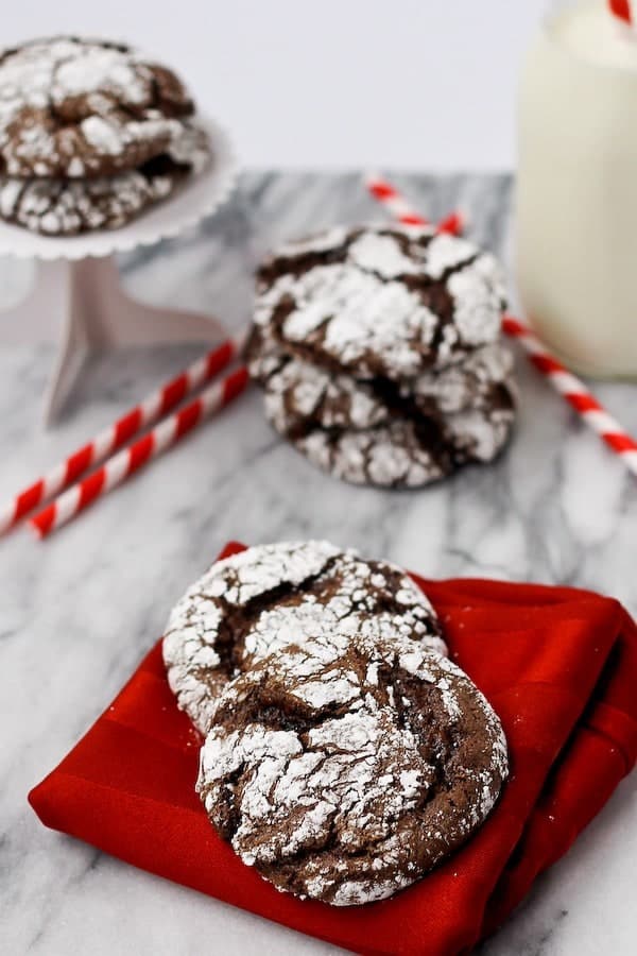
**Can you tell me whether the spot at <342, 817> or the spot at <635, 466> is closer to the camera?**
The nearer one is the spot at <342, 817>.

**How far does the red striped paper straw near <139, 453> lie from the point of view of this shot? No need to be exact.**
About 59 centimetres.

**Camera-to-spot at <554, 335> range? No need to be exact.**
The camera is 62 centimetres from the spot at <554, 335>.

